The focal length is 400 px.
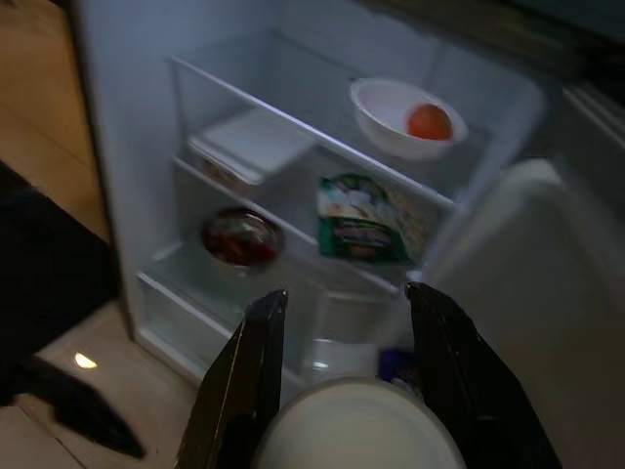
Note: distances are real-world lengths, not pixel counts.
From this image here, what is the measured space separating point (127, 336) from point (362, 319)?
2.626 ft

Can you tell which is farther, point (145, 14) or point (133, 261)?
point (133, 261)

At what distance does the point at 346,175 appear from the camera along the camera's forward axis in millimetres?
606

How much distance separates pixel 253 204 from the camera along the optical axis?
0.580m

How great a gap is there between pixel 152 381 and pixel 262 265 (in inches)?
16.31

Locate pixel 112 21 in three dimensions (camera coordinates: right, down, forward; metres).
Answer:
(-0.218, -0.225, 0.428)

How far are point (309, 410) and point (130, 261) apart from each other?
69.6cm

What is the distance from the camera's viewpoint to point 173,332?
0.824 metres

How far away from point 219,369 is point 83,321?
984mm

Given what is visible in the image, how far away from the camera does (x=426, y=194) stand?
46.0 cm

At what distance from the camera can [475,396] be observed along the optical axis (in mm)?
70

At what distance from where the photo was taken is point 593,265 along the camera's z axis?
0.162 meters

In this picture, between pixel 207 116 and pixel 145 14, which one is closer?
pixel 145 14

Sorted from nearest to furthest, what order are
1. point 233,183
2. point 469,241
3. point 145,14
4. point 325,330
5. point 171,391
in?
point 469,241
point 325,330
point 145,14
point 233,183
point 171,391

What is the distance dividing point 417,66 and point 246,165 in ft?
0.896

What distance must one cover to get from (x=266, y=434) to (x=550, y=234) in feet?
0.569

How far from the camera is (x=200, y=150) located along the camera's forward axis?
0.570 m

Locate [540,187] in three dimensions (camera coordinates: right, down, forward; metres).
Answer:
(0.107, -0.020, 0.186)

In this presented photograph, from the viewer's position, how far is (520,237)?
0.204 metres

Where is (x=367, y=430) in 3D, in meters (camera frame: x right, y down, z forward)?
(0.009, 0.035, 0.068)

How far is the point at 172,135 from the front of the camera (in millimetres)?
579

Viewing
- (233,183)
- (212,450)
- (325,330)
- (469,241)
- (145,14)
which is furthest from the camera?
(233,183)
